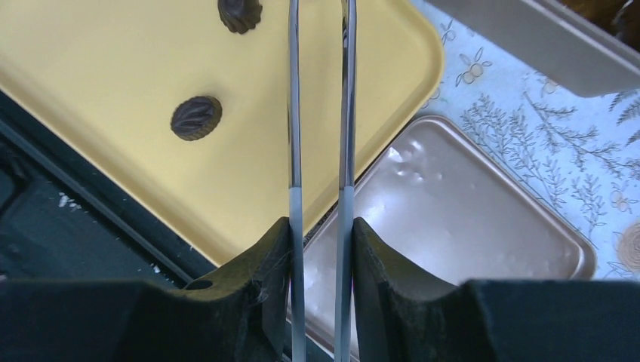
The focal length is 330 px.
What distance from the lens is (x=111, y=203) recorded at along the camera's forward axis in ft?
0.784

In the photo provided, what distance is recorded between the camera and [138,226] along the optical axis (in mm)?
242

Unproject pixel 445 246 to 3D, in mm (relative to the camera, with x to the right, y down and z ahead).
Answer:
(93, 47, 246)

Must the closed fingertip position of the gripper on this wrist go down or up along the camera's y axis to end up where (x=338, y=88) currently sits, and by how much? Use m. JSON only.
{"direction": "up", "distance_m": 0.086}

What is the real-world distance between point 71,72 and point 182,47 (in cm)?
7.7

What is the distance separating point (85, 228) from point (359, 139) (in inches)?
8.13

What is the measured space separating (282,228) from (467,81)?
0.621ft

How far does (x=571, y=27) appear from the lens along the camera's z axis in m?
0.184

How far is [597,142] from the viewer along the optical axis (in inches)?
9.74

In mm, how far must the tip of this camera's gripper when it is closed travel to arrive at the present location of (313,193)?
88

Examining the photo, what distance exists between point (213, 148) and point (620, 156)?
1.009 ft

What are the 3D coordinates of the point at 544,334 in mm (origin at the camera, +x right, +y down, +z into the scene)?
(21, 14, 30)

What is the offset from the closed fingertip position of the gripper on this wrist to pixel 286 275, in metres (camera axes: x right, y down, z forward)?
(-0.011, 0.011, -0.046)

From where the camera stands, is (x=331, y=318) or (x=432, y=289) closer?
(x=432, y=289)

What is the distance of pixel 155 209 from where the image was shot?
0.220 m

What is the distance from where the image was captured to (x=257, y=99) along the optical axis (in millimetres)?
228

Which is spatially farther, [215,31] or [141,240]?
[141,240]

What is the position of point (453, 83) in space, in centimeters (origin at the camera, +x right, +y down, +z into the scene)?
(9.5, -7.4, 23.7)

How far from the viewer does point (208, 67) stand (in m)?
0.224

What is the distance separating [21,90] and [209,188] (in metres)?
0.138

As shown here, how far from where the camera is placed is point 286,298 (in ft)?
0.342

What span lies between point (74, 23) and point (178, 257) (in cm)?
17.6

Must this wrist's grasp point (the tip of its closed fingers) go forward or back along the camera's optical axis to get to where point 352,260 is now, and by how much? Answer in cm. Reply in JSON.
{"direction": "back", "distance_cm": 3.7}

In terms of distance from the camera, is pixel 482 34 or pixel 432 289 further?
pixel 482 34

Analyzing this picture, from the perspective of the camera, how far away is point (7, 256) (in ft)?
0.748
